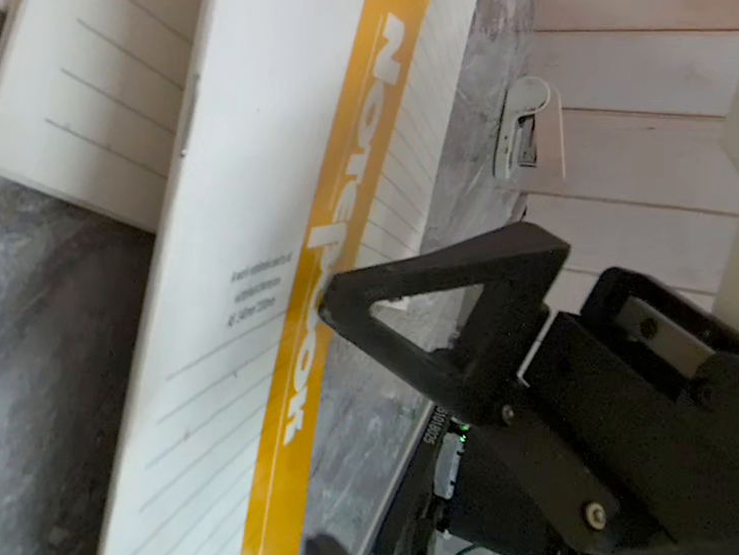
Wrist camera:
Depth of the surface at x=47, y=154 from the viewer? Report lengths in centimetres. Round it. Its depth is about 10 centimeters.
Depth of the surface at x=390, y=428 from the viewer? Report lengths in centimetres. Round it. Its depth is about 36 centimeters.
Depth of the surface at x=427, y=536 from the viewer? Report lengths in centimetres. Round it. Its depth is about 45 centimeters.
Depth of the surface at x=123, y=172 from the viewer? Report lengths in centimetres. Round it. Its depth is about 12 centimeters.
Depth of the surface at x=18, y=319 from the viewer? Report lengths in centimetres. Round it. Its depth is about 10 centimeters.
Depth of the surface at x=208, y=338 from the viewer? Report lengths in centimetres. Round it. Its depth is about 14 centimeters.
